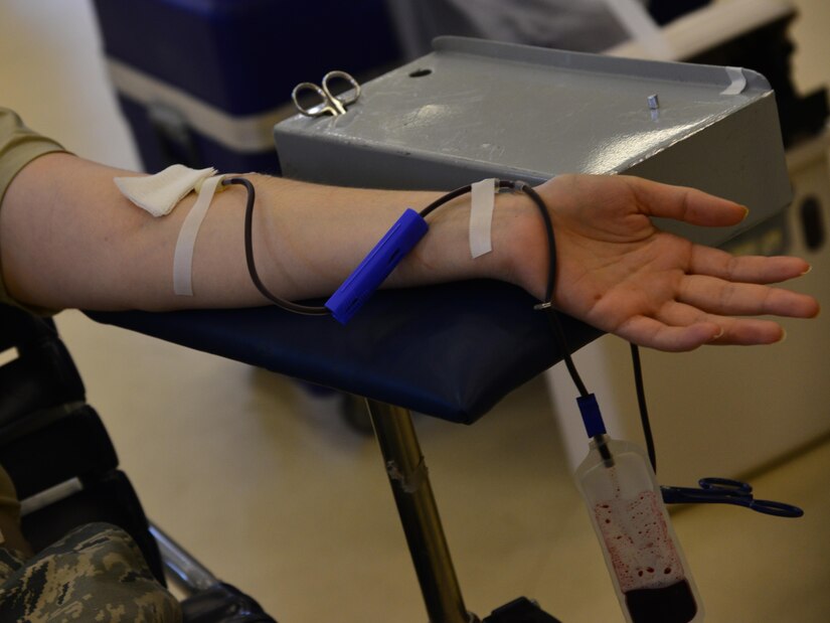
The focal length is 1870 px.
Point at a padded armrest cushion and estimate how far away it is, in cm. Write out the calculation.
Position in the image: (388, 345)
Opposite edges: (87, 313), (594, 337)
Span in the image = √((594 - 87)² + (337 - 313)²) = 508 px
Physical span ≈ 32.7 cm
Depth = focal length · physical span / span in the image = 1870 · 32.7 / 508 = 120.4 cm
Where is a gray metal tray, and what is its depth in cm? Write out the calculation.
Position in the image: (547, 126)
Opposite edges: (282, 122), (777, 134)
Span in the image = √((777 - 282)² + (134 - 122)²) = 495 px
Physical span ≈ 35.2 cm
Depth = focal length · physical span / span in the image = 1870 · 35.2 / 495 = 133.0 cm
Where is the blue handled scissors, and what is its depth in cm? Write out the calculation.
Position in the image: (727, 496)
Opposite edges: (660, 487), (803, 511)
Span in the image = √((803 - 660)² + (511 - 487)²) = 145 px
Physical span ≈ 9.6 cm
Depth = focal length · physical span / span in the image = 1870 · 9.6 / 145 = 123.8 cm
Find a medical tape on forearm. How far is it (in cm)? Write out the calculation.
Position in the image: (191, 238)
Opposite edges: (176, 293), (208, 177)
Span in the image = √((208 - 176)² + (293 - 177)²) = 120 px
Physical span ≈ 8.6 cm
Depth = focal length · physical span / span in the image = 1870 · 8.6 / 120 = 134.0 cm
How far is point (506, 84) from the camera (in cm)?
141.3
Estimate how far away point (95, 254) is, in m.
1.392
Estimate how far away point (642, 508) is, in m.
1.204
